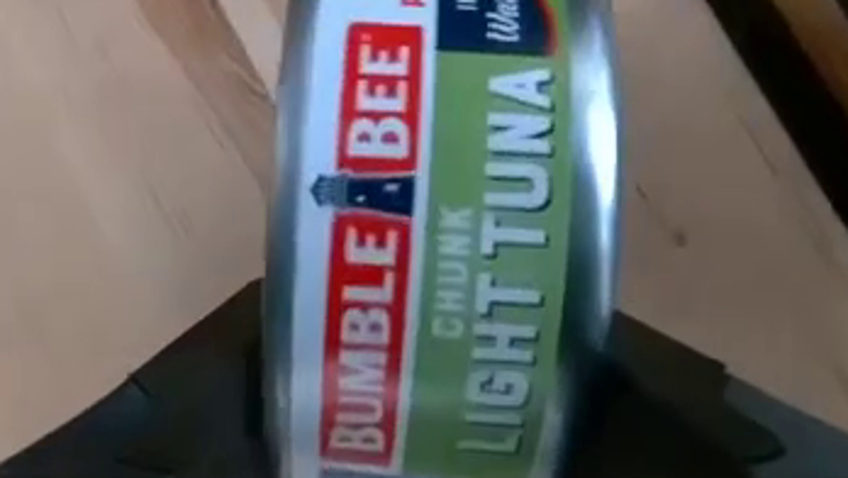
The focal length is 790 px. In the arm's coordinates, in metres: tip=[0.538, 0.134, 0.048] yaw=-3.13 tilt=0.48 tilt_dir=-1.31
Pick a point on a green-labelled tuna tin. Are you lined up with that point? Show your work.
Green-labelled tuna tin: at (447, 210)
Where the gripper would land: (415, 310)
Gap right in the picture ≈ 0.004 m
Gap up in the picture ≈ 0.011 m
Picture right, in the arm's axes = (cos(yaw), sin(yaw)) = (cos(-3.13), sin(-3.13)) = (-1.000, -0.012)
Picture up, in the arm's axes = (-sin(yaw), cos(yaw)) = (0.012, -1.000)
Move = gap right * picture right + gap up * picture up = 0.004 * (-1.000, -0.012) + 0.011 * (0.012, -1.000) = (-0.004, -0.011) m
Goal = tip + move = (0.538, 0.134) + (-0.004, -0.011) = (0.534, 0.123) m
Distance to move = sqrt((-0.004)^2 + (-0.011)^2) = 0.012 m
Lined up (within 0.02 m)? 0.012 < 0.02, so yes
